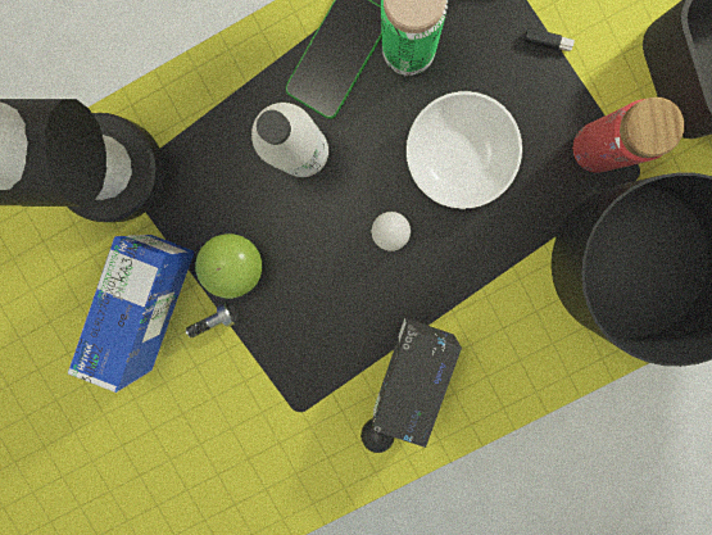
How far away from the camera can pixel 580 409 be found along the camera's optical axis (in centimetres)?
146.3

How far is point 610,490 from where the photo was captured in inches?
58.13

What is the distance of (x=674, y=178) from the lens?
1.817 ft

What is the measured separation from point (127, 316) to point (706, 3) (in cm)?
75.3

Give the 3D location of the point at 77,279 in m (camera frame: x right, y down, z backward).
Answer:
(-0.354, 0.015, -0.693)

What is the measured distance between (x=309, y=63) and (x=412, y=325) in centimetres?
33.8

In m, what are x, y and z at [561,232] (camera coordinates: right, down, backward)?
(0.249, -0.042, -0.635)

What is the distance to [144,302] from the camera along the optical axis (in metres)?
0.595

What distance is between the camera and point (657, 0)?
619 millimetres

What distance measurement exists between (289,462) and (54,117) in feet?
1.567

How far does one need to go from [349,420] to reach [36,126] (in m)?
0.468

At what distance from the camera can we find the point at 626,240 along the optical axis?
25.22 inches

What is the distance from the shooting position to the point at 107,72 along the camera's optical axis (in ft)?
4.815

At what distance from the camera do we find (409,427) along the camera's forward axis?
0.606m

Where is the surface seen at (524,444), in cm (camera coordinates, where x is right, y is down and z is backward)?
(47.4, 50.0, -148.1)

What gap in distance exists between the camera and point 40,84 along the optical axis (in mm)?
1482

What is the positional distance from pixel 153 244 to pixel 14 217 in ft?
0.689

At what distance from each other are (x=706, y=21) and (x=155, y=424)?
842mm
